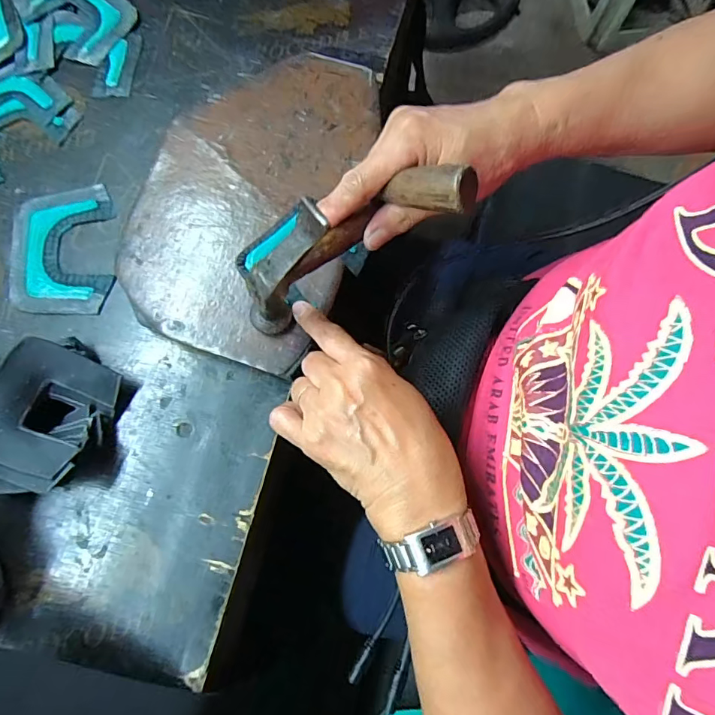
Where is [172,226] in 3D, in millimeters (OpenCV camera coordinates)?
(-144, -102, 344)

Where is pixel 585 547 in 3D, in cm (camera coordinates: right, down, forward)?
(9.9, 8.2, 19.1)

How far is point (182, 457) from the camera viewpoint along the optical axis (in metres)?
0.319

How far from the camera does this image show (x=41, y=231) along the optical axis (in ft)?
1.179

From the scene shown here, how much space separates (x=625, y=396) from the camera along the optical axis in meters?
0.189

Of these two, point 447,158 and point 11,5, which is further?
point 11,5

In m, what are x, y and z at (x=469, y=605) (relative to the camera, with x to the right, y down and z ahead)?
(0.060, 0.133, 0.237)

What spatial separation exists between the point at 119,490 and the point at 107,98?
0.339 meters

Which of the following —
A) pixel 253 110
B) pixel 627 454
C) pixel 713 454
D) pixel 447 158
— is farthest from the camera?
pixel 253 110

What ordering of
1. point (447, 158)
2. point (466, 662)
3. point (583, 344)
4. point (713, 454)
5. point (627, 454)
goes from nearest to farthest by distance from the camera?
point (713, 454) < point (627, 454) < point (583, 344) < point (466, 662) < point (447, 158)

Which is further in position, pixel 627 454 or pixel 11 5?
pixel 11 5

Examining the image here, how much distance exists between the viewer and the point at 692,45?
0.267 m

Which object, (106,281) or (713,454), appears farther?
(106,281)

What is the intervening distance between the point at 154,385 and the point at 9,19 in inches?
14.64

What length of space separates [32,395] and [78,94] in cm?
27.8

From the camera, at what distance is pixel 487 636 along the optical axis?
0.788 feet

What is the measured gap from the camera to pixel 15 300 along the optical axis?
0.345 m

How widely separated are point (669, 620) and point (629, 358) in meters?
0.100

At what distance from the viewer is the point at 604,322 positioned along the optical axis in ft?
0.669

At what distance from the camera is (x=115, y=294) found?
34.7 centimetres

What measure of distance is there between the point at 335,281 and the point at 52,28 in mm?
364

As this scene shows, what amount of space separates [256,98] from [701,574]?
1.373 feet

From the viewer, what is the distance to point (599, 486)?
19.0 centimetres
